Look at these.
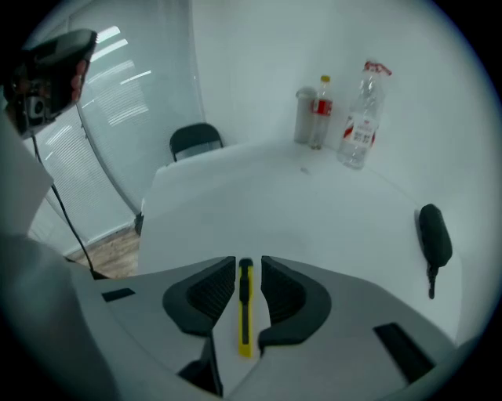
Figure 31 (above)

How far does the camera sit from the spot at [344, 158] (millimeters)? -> 300 millimeters
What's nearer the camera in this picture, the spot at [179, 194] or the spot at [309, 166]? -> The spot at [179, 194]
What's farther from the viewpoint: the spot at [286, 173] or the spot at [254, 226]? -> The spot at [286, 173]
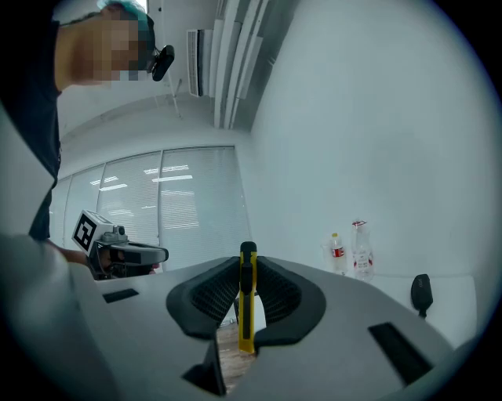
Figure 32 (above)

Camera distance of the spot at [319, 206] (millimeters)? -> 719 millimeters
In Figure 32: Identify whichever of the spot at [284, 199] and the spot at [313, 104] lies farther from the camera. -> The spot at [284, 199]
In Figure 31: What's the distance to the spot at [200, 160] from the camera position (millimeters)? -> 380 millimeters
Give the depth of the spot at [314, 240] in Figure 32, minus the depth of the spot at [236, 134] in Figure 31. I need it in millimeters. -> -218 millimeters
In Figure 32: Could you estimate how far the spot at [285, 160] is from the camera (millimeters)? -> 1043 millimeters
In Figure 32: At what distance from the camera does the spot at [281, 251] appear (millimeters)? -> 1196 millimeters
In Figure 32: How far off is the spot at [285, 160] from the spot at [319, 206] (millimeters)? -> 540 millimeters
